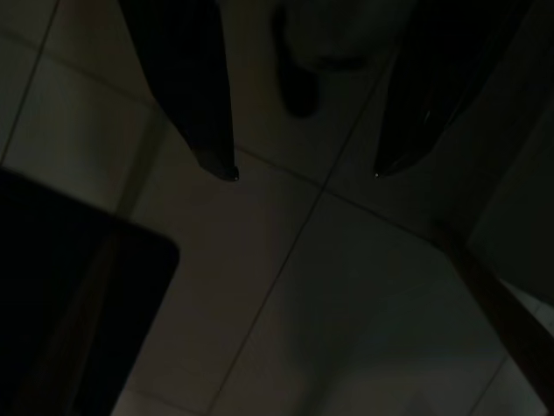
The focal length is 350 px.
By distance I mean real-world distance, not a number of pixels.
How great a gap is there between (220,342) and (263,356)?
0.340ft

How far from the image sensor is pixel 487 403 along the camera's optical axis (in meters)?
0.825

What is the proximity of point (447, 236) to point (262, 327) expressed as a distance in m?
0.425

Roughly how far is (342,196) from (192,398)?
0.584 meters

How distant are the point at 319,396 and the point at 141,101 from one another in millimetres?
752

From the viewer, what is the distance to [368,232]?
2.293 feet

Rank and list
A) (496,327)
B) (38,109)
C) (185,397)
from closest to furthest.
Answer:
1. (496,327)
2. (38,109)
3. (185,397)

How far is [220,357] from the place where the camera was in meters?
0.770

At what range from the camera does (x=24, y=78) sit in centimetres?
61.4

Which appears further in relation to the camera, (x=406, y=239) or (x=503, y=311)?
(x=406, y=239)

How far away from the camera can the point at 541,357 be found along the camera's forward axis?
36.8 cm

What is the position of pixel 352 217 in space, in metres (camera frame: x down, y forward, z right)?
(0.019, 0.690, 0.149)

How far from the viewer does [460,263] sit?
568 millimetres

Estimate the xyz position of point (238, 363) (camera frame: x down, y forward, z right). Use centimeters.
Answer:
(35.4, 77.8, -8.7)

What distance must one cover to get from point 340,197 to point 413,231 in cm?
16.9

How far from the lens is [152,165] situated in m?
0.645

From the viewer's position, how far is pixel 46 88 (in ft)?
2.027

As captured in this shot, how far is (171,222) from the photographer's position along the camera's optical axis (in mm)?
674

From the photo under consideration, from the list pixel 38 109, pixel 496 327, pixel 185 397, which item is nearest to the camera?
pixel 496 327

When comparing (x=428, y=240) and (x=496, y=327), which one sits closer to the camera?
(x=496, y=327)

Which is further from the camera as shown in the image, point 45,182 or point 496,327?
point 45,182

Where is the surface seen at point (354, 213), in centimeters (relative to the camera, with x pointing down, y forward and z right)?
(1.1, 68.7, 15.4)

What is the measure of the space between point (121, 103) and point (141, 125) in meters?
0.051
